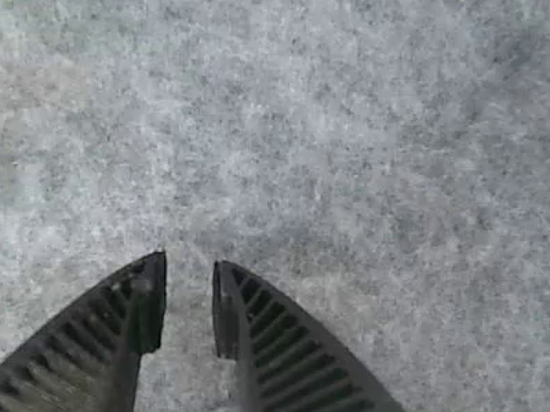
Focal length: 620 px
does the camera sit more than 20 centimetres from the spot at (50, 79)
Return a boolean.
False
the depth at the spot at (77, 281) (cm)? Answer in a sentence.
By my estimate, the spot at (77, 281) is 14.0 centimetres from the camera.
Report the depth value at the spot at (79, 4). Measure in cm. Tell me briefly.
The depth of the spot at (79, 4) is 14.6 centimetres.
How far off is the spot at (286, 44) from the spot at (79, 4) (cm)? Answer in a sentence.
The spot at (286, 44) lies at a distance from the spot at (79, 4) of about 5.1 centimetres.
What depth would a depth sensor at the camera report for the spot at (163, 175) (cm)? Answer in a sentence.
The camera's distance to the spot at (163, 175) comes out to 14.4 centimetres.
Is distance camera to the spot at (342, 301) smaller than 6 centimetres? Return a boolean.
False
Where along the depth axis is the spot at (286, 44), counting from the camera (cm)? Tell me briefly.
The spot at (286, 44) is at a depth of 15.2 centimetres.
